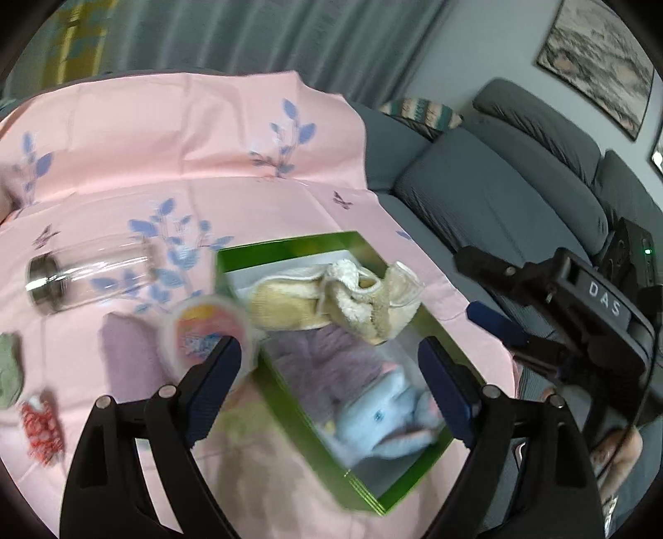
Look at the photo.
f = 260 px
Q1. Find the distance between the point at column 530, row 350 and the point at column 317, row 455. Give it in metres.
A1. Roughly 0.181 m.

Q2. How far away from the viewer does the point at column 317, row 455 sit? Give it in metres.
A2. Roughly 0.157 m.

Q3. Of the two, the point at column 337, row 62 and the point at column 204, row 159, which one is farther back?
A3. The point at column 337, row 62.

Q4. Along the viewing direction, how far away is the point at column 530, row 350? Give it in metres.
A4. Roughly 0.144 m.

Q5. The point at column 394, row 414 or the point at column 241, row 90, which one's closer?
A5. The point at column 394, row 414.

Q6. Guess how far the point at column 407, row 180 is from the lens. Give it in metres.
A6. Roughly 0.769 m.

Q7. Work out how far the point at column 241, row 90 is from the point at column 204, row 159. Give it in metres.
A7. Roughly 0.175 m.

